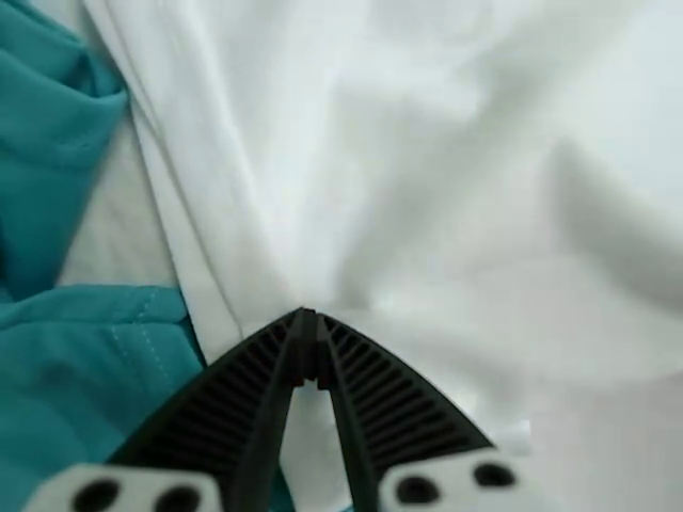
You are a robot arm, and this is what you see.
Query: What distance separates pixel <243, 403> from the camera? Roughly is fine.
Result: It's 10 cm away.
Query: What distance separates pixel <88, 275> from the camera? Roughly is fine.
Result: It's 14 cm away.
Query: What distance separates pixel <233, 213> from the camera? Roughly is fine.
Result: It's 14 cm away.
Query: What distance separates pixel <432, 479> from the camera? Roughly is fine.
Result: It's 8 cm away.
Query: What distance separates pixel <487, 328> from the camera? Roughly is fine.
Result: It's 15 cm away.
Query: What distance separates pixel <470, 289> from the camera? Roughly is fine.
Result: It's 15 cm away.
